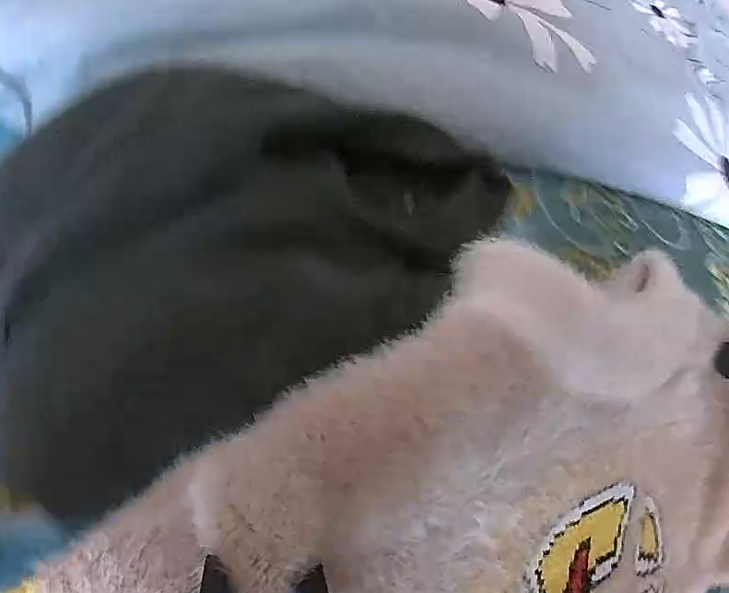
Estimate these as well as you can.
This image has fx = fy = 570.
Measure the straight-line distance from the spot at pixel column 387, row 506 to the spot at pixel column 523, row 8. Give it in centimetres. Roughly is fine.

As the crow flies, the spot at pixel column 387, row 506 to the spot at pixel column 523, row 8 is 44 cm.

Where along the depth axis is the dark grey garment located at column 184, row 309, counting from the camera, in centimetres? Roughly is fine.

Relative to the camera, the dark grey garment located at column 184, row 309 sits at a depth of 21 cm.

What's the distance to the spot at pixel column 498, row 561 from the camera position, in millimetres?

From the lens, the spot at pixel column 498, row 561 is about 149 mm away.

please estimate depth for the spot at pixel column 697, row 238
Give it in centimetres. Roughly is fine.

The spot at pixel column 697, row 238 has a depth from the camera of 44 cm.

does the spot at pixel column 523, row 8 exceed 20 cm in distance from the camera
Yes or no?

yes

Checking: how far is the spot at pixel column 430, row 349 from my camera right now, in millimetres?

In this image, the depth of the spot at pixel column 430, row 349 is roughly 159 mm.

